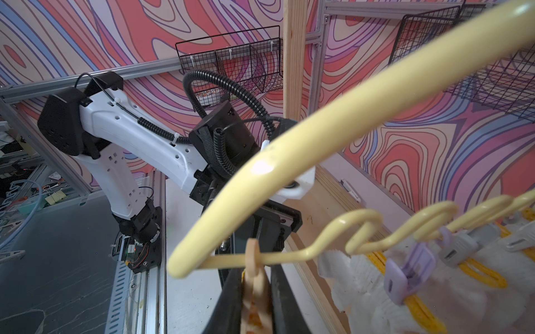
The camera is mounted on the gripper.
Right now, the peach clip @ (254, 289) is 2 cm from the gripper tips.
